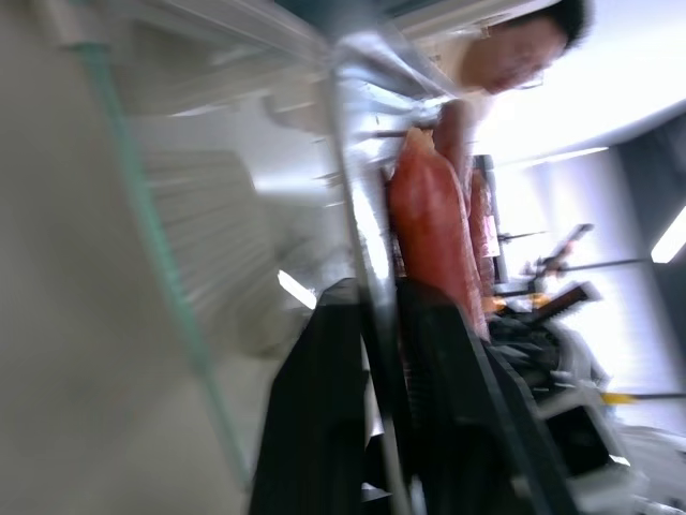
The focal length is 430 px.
- Between point x=297, y=353 and point x=534, y=423, what's the distance (m)?
- 0.037 meters
- Estimate depth: point x=534, y=423. Use m.
- 0.061 meters
- Which is closer: point x=452, y=263, point x=376, y=311?
- Point x=376, y=311
